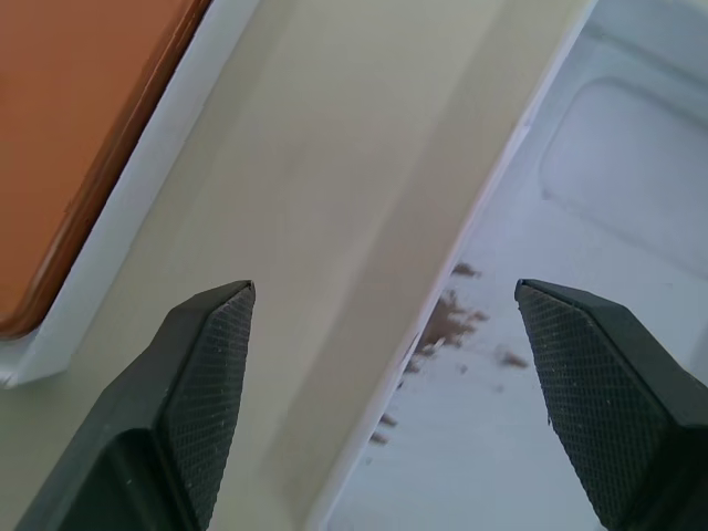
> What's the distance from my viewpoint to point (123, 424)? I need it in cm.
5.7 cm
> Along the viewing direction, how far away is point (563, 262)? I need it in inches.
6.0 in
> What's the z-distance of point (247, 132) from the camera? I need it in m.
0.155 m
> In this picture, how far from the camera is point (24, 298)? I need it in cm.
12.2 cm
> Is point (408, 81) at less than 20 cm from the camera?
yes
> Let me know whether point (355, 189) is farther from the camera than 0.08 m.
yes
